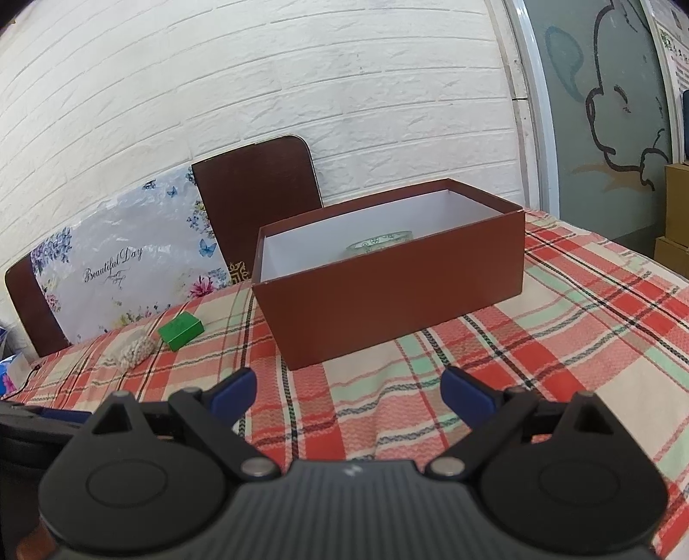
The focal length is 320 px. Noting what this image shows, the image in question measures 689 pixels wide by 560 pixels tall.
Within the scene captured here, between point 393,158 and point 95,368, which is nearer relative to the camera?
point 95,368

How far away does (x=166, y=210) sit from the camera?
0.48m

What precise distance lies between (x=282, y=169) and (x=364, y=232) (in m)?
0.20

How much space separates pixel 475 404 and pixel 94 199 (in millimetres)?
691

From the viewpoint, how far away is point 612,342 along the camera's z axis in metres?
0.21

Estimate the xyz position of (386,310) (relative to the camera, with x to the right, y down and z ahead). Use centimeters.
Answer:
(3.0, 1.0, 29.6)

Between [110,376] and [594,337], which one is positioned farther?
[110,376]

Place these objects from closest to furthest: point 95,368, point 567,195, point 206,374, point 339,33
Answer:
point 206,374 → point 95,368 → point 339,33 → point 567,195

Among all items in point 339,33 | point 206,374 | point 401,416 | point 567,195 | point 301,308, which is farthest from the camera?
point 567,195

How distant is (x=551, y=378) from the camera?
209 millimetres

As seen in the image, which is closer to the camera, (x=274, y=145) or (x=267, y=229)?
(x=267, y=229)

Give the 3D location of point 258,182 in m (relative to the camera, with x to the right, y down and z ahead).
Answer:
(-0.162, -0.200, 0.505)

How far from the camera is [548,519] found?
0.121ft

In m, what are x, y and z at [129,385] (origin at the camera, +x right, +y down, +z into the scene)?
(-0.289, 0.111, 0.331)

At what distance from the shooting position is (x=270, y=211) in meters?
0.53

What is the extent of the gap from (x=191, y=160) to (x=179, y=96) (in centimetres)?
12.9

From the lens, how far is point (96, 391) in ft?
1.09

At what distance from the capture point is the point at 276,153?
49.4 cm

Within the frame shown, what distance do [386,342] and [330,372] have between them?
6.3 cm

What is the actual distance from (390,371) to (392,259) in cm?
9.5

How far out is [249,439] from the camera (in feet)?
0.78

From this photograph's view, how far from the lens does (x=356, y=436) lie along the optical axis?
0.22 meters

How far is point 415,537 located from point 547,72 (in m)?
0.84
